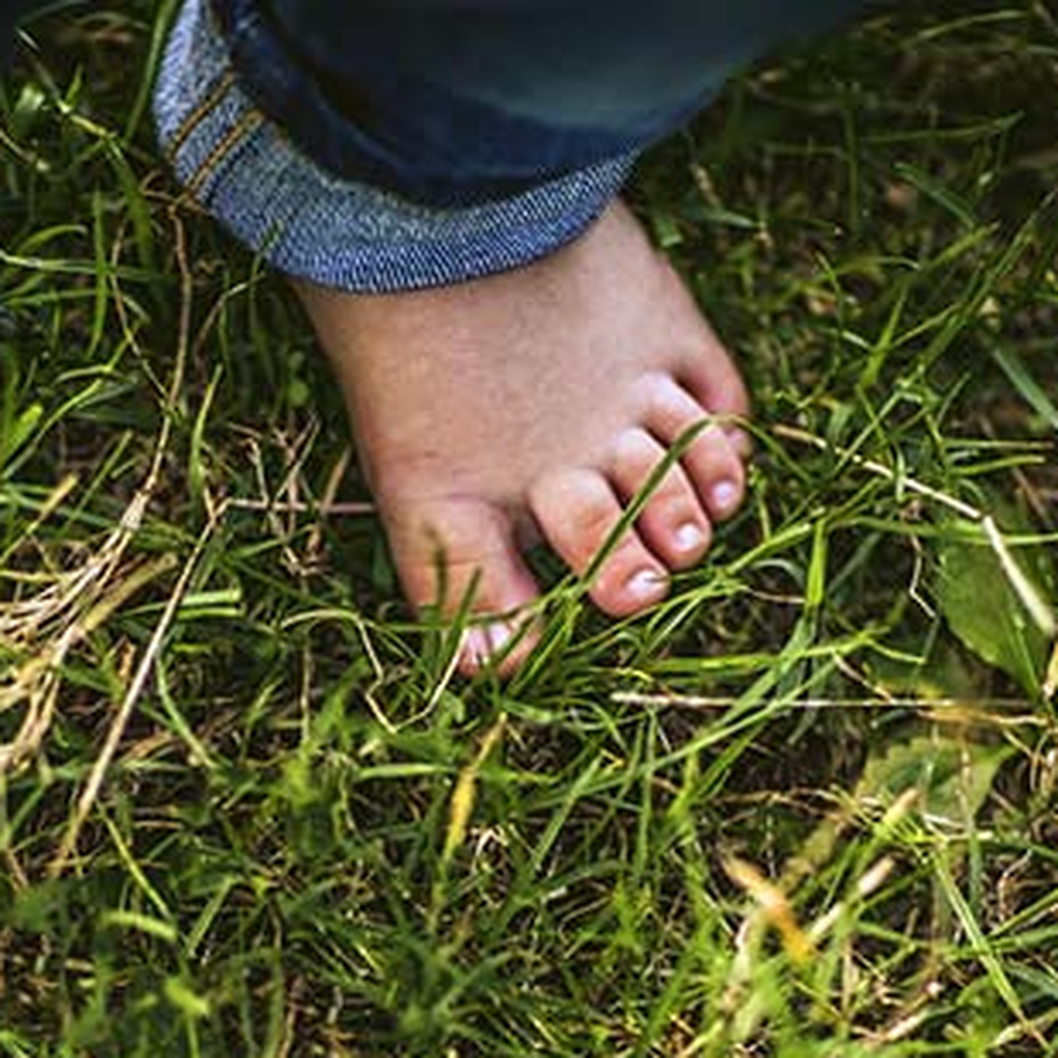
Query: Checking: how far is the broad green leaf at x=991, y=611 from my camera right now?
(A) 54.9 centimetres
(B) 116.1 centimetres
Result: (A)
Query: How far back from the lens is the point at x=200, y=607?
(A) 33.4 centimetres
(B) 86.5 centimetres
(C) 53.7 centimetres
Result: (C)
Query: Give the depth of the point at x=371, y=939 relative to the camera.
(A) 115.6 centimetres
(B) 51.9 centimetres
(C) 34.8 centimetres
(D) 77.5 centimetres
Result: (B)
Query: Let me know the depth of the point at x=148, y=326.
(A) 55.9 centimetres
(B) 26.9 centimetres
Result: (A)
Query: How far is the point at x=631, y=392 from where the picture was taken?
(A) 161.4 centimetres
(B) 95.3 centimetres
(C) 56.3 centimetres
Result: (C)
